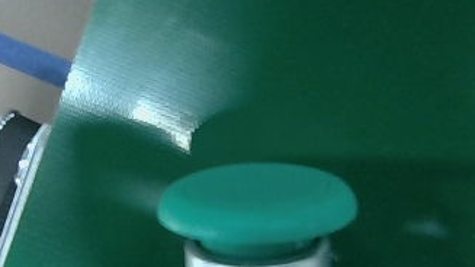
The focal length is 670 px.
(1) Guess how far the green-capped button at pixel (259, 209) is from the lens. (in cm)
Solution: About 13.0 centimetres.
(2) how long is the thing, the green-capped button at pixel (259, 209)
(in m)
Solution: About 0.040 metres.
